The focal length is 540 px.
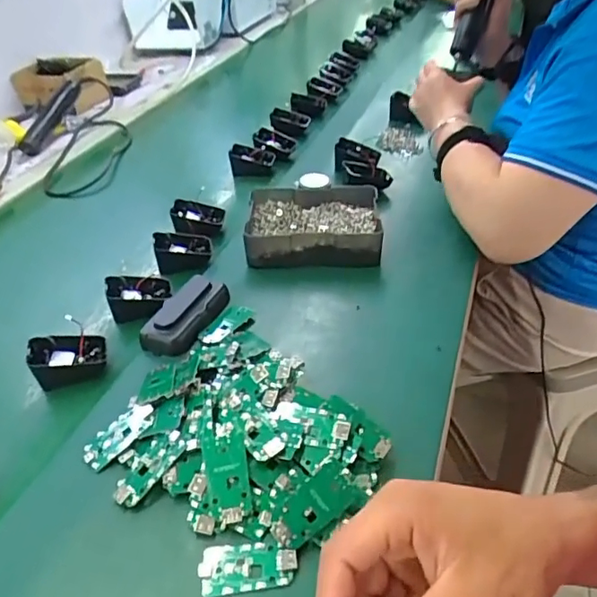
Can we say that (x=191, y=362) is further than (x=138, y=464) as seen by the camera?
Yes

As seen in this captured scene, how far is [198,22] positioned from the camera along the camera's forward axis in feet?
4.638

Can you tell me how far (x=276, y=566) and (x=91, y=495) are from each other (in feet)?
0.507

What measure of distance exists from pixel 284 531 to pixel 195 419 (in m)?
0.114

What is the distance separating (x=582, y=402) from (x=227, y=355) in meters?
0.611

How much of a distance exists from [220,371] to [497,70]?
0.678m

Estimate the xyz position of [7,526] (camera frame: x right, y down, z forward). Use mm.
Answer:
(-212, 166, 393)

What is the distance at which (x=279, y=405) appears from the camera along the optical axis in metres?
0.437

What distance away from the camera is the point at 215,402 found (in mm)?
453

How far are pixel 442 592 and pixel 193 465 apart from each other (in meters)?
0.231

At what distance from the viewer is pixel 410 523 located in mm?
244

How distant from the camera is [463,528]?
0.244 m

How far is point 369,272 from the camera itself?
633mm

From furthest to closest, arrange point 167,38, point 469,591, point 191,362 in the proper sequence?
point 167,38, point 191,362, point 469,591

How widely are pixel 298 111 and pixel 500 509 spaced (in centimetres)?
86.8

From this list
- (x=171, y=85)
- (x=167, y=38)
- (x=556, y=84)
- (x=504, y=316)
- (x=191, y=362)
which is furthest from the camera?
(x=167, y=38)

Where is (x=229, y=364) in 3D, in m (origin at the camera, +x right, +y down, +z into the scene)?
(-0.061, 0.059, 0.480)

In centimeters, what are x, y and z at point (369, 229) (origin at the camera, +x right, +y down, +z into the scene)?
(8.5, -8.2, 64.5)

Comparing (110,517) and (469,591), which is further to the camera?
(110,517)

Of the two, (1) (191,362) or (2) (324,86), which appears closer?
(1) (191,362)

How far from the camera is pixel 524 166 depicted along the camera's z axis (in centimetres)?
58.9

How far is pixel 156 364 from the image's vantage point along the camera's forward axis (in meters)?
0.518

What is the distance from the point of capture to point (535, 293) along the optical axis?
74.6 cm
